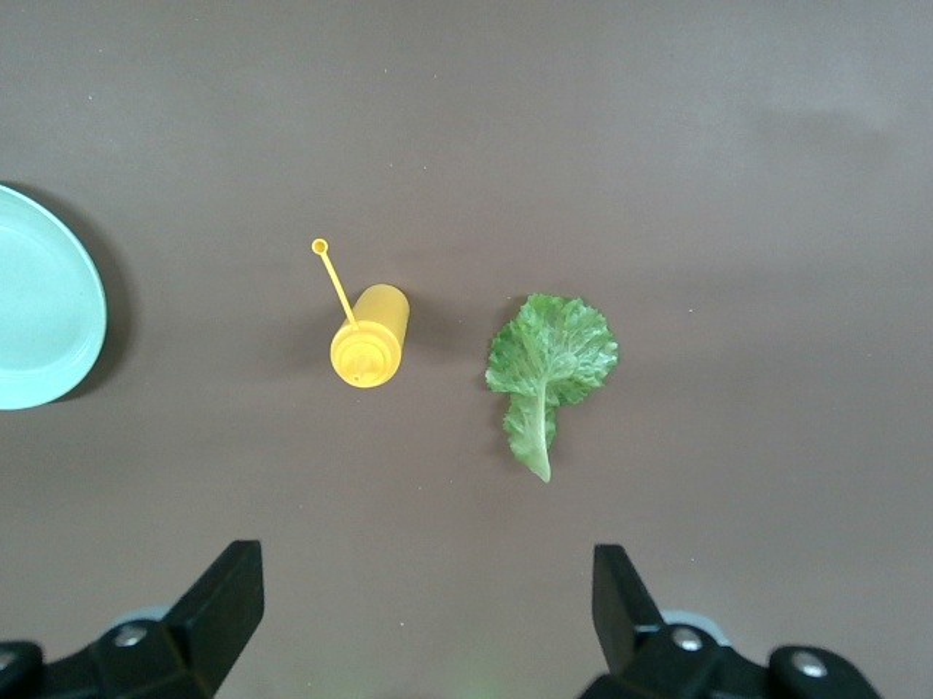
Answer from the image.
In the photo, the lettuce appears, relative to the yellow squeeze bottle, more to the right.
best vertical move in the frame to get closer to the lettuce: up
